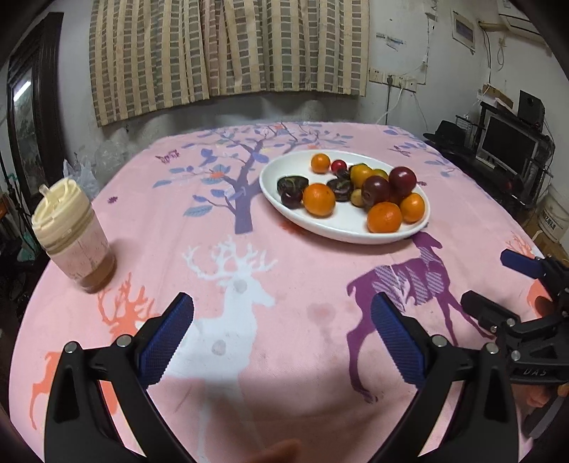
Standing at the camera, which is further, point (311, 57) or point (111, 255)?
point (311, 57)

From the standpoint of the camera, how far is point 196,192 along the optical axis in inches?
13.10

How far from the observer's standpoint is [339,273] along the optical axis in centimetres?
21.4

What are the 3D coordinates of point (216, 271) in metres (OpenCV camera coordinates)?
(-0.067, 0.038, 0.217)

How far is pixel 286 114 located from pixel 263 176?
886 millimetres

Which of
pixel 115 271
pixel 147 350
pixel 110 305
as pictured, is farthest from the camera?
pixel 115 271

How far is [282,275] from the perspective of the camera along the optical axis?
0.705 feet

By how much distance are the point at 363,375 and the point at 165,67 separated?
3.760 feet

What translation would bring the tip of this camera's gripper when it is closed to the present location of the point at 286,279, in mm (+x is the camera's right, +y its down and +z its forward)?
(5, 9, 80)

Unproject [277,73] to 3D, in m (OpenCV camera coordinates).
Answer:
(-0.018, -0.714, 0.786)

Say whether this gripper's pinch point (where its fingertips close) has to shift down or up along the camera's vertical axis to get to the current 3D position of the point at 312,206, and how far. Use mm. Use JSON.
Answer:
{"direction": "up", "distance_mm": 68}

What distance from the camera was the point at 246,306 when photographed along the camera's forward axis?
189 mm

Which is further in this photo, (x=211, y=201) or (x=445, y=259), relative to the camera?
(x=211, y=201)

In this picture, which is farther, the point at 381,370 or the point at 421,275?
the point at 421,275

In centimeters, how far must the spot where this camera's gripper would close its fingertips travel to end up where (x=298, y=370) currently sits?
7.1

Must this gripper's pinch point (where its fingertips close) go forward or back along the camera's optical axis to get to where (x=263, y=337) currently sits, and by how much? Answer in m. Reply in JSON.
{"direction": "forward", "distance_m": 0.036}

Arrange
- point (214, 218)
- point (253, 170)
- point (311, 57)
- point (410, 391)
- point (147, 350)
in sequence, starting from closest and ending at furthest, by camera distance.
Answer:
point (147, 350) → point (410, 391) → point (214, 218) → point (253, 170) → point (311, 57)

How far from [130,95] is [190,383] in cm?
119.9

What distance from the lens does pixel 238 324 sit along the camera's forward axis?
175mm

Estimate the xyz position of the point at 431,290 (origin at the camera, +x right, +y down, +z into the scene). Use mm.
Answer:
(164, 61, 192)

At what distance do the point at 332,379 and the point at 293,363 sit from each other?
0.03m

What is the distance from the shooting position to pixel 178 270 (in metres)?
0.21

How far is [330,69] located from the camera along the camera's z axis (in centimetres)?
74.4

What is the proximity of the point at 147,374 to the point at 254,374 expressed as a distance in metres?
0.10

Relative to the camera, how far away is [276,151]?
45.2 cm

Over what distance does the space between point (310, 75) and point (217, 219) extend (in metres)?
0.95

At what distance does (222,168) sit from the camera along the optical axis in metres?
0.40
